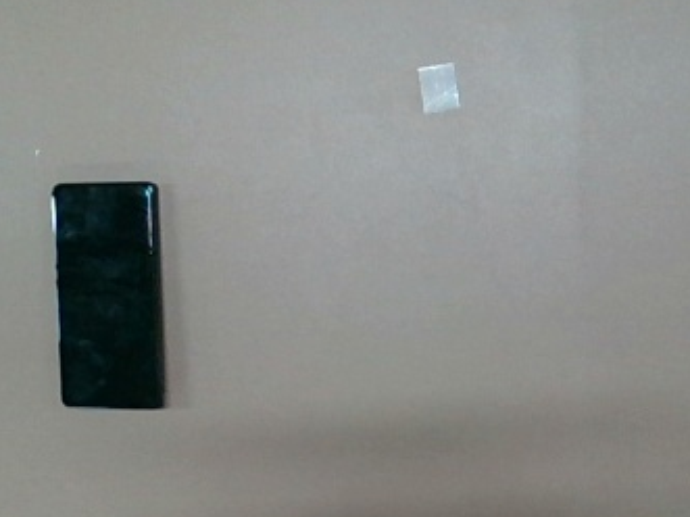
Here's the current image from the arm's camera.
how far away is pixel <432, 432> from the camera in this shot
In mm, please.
551 mm.
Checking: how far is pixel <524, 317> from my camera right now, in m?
0.542 m.
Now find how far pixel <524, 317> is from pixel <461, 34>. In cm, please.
19.2 cm.
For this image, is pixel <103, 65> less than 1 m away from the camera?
Yep.
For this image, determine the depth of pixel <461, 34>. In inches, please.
21.4 in.
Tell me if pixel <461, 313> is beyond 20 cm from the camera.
Yep.
